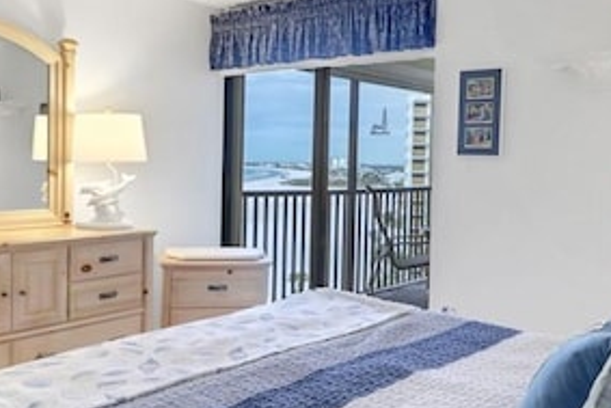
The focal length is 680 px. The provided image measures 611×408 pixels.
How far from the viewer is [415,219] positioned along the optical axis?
5767 mm

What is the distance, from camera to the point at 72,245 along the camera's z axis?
3.42 meters

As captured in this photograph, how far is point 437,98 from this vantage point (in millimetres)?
3607

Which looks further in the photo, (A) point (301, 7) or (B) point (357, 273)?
(B) point (357, 273)

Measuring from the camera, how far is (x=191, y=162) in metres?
4.60

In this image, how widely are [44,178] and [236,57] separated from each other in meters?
1.50

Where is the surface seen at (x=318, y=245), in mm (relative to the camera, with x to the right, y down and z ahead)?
(86, 281, 4699)

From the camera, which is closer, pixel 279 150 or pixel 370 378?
pixel 370 378

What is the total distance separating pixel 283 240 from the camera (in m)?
4.99

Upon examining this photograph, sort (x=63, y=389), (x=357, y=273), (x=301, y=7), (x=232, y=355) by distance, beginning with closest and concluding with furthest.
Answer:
(x=63, y=389)
(x=232, y=355)
(x=301, y=7)
(x=357, y=273)

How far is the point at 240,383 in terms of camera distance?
163cm

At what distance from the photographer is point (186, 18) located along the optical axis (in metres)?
4.51

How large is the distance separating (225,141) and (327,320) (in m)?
2.83

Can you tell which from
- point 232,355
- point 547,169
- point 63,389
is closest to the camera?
point 63,389

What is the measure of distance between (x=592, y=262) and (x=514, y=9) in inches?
49.4

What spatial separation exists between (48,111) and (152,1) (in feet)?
3.40

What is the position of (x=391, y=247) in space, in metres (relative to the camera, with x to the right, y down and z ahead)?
(0.70, 0.35, 5.54)

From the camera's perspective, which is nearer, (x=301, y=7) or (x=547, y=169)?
(x=547, y=169)

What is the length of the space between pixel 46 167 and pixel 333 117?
76.2 inches

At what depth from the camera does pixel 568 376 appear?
1205 mm

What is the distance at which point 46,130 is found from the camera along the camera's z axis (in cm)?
376

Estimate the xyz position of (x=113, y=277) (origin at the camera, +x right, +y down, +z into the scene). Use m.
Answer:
(-1.03, 0.39, 3.62)

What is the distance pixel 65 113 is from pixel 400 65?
256 centimetres
